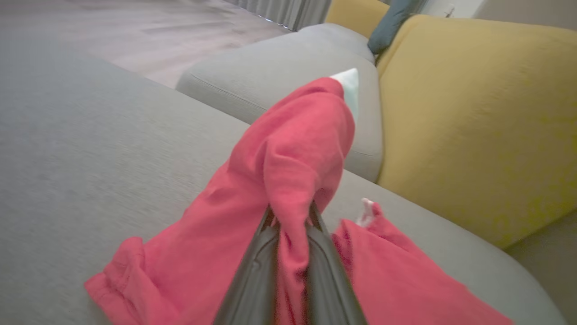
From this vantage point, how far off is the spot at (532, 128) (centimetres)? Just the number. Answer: 33.1
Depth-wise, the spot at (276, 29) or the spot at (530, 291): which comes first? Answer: spot at (530, 291)
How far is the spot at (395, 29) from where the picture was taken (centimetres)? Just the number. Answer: 135.4
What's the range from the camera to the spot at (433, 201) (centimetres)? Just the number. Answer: 45.8
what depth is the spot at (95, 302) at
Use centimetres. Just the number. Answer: 14.4
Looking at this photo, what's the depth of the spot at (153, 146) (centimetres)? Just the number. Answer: 25.8
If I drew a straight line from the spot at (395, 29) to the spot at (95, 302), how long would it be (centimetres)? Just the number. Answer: 177.3
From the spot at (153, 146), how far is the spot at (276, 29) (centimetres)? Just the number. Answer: 329.1
